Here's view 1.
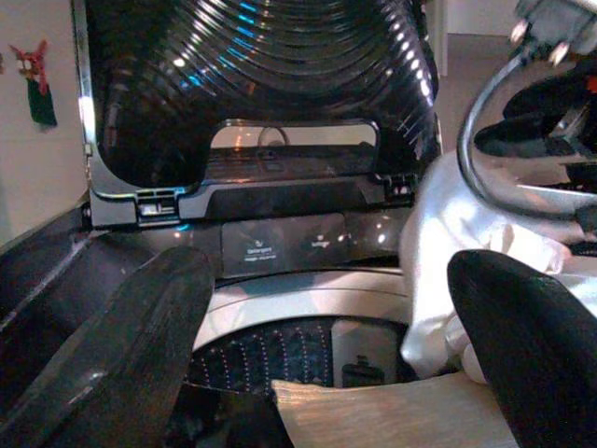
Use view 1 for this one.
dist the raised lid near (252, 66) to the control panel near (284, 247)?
About 22.0 cm.
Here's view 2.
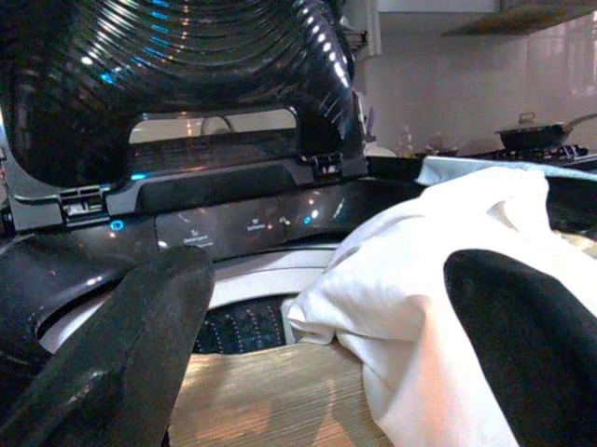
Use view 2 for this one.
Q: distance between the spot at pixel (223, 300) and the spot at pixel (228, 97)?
About 30.4 cm.
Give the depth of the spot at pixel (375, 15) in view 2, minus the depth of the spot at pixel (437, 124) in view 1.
51.4 cm.
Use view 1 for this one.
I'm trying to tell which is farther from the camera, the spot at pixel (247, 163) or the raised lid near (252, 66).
The spot at pixel (247, 163).
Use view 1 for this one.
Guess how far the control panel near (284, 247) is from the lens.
About 49.0 cm.
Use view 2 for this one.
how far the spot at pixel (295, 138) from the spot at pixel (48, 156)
About 28.8 cm.
